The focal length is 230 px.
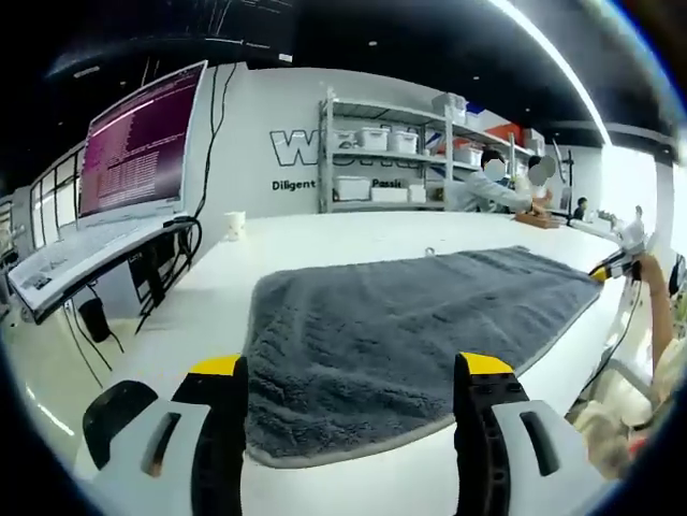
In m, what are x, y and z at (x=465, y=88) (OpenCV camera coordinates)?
(1.831, -2.623, 2.451)

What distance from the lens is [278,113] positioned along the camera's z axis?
7.355 ft

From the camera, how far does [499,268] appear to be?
0.394 metres

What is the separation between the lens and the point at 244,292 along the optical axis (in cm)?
32.0

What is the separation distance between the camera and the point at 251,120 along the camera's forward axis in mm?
2155

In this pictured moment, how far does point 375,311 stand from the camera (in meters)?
0.267

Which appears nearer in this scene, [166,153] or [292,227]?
[166,153]

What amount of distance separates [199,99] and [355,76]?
200.9 centimetres

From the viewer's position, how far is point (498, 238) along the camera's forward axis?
67.8 cm

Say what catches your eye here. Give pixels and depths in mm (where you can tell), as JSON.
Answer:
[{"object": "white cup", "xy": [234, 224], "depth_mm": 615}, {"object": "white tabletop", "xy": [225, 296], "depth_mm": 307}, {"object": "grey towel", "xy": [413, 323], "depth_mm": 239}, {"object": "storage rack", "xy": [386, 156]}, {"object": "monitor", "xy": [137, 140]}]

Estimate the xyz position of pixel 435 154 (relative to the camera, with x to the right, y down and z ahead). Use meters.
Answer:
(1.271, -1.496, 2.884)

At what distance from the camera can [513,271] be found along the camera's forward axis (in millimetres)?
370

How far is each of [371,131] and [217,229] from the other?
2049 mm

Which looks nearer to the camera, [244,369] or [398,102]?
[244,369]

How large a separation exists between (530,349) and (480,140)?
382.4 centimetres

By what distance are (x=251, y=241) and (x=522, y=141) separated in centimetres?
552.9

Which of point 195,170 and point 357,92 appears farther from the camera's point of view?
point 357,92

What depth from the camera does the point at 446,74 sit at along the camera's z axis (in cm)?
218.3
